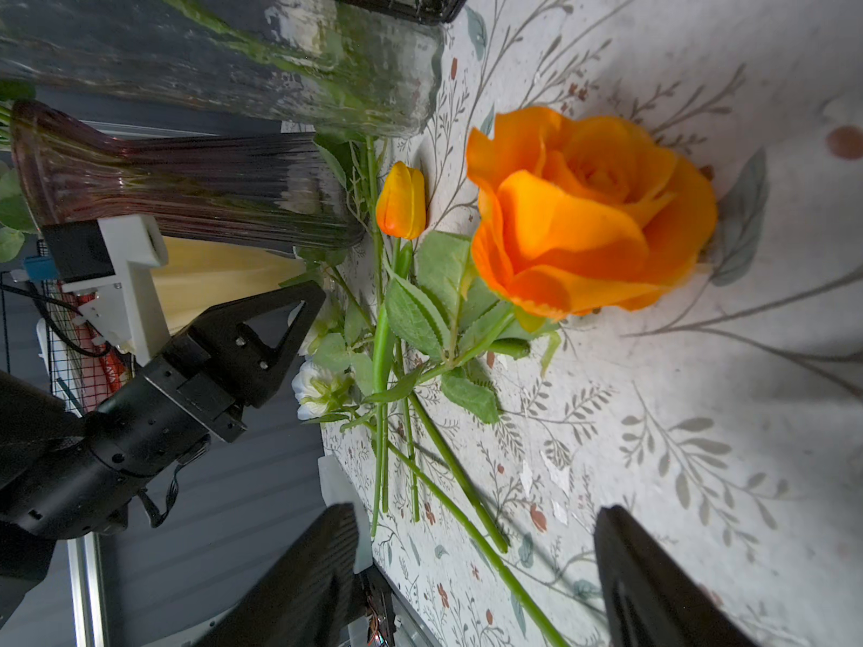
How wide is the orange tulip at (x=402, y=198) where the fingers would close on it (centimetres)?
Roughly 3.2 cm.

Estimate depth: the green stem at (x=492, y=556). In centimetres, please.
Roughly 21.5 cm.

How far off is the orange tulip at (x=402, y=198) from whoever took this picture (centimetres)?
Roughly 23.6 cm.

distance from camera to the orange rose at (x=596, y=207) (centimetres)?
Roughly 8.5 cm.

